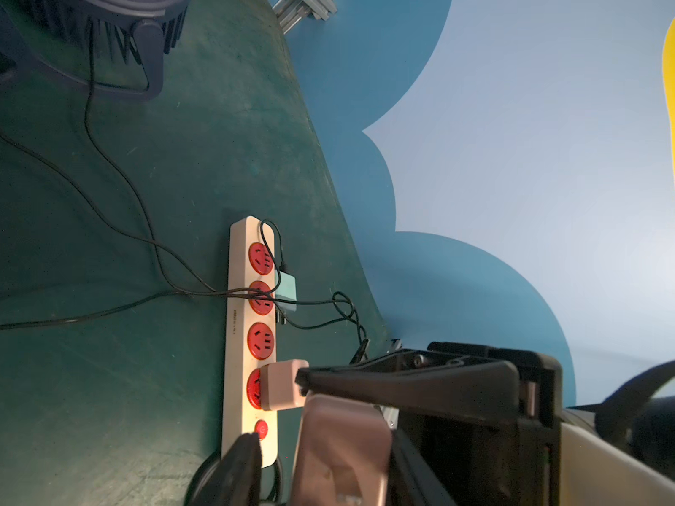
The 3D distance between the pink adapter at (x=280, y=384) and the spot at pixel (x=110, y=251) comes to 177 mm.
From the lens, the pink adapter at (x=280, y=384) is about 256 mm away.
The spot at pixel (x=508, y=22) lies at a distance from the mint adapter at (x=287, y=292) of about 492 mm.
Seen from the camera, the mint adapter at (x=287, y=292) lies at a depth of 348 mm.
